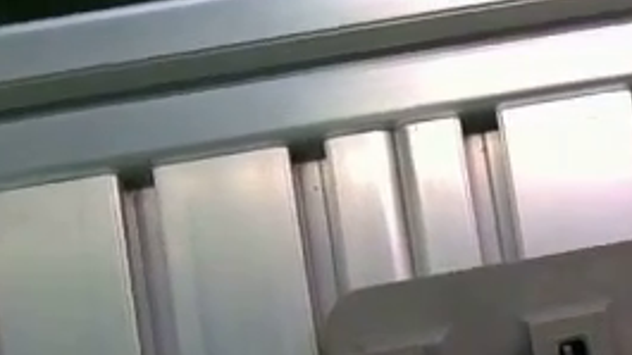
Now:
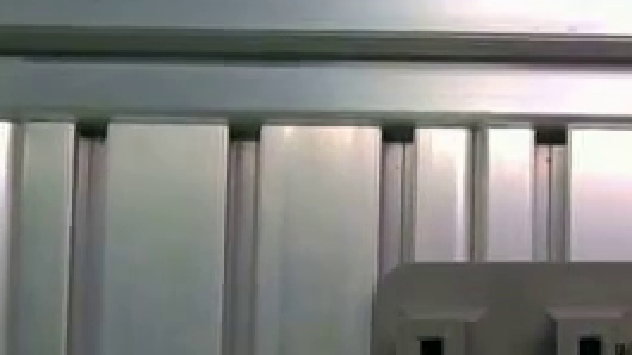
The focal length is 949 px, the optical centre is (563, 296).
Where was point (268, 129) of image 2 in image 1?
[161, 172]
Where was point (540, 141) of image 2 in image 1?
[468, 130]
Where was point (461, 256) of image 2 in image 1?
[403, 273]
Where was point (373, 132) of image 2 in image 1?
[279, 153]
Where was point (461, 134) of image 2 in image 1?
[378, 138]
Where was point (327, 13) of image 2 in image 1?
[208, 27]
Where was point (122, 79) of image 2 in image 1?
out of view
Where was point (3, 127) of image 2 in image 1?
out of view
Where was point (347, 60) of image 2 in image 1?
[240, 77]
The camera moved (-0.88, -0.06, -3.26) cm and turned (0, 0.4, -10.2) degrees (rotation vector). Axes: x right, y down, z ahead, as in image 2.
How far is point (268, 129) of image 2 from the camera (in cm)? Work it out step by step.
Same point in image 1: (161, 172)
Lens distortion: small
Without the rotation = (161, 172) rotated by (0, -0.4, 10.2) degrees = (182, 102)
Disparity in x = 182 - 268 = -86 px
Pixels from centre = 182 - 563 = -381 px
Depth = (focal length × move right - pixels from centre × move ahead) / disparity = (949 × (-0.88) - (-381) × (-3.26)) / (-86) = (-835.12 - 1242.06) / (-86) = -2077.18 / (-86) = 24.2 cm
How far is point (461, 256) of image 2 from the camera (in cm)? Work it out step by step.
Same point in image 1: (403, 273)
Lens distortion: small
Without the rotation = (403, 273) rotated by (0, -0.4, 10.2) degrees = (403, 244)
Disparity in x = 403 - 461 = -58 px
Pixels from centre = 403 - 563 = -160 px
Depth = (focal length × move right - pixels from centre × move ahead) / disparity = (949 × (-0.88) - (-160) × (-3.26)) / (-58) = (-835.12 - 521.6) / (-58) = -1356.72 / (-58) = 23.4 cm
